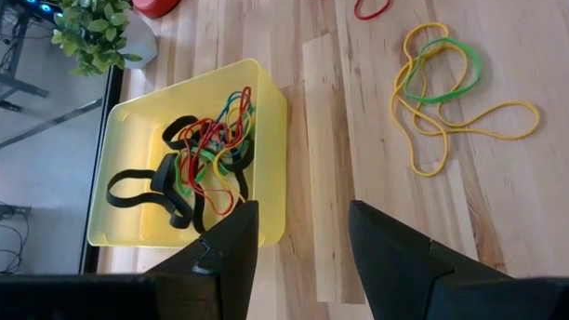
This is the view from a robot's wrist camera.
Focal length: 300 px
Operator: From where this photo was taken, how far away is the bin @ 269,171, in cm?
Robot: About 28.2 cm from the camera.
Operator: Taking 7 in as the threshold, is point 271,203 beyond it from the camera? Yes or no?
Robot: yes
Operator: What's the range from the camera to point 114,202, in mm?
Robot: Its depth is about 368 mm.
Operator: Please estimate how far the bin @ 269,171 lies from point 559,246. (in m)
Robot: They're about 0.218 m apart.
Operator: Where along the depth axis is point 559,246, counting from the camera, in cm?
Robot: Maybe 19.6 cm.
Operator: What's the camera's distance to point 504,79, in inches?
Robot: 9.4 in or so.
